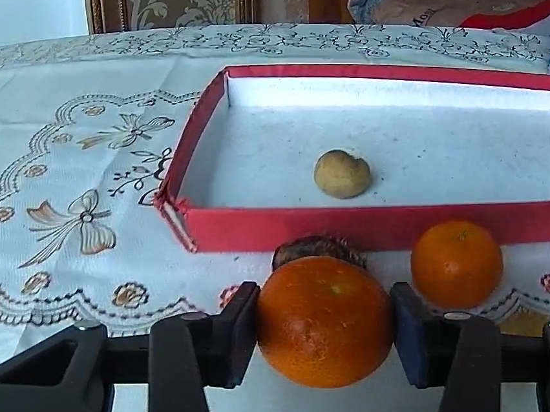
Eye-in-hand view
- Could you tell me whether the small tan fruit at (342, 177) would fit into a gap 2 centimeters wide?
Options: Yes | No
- No
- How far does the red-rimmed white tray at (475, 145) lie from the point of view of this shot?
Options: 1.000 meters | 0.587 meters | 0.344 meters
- 0.344 meters
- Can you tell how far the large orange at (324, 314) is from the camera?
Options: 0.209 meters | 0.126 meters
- 0.126 meters
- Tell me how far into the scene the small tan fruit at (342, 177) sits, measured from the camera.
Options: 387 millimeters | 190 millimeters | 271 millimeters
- 271 millimeters
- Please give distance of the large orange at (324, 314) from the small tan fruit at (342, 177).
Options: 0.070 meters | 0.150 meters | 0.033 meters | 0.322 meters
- 0.150 meters
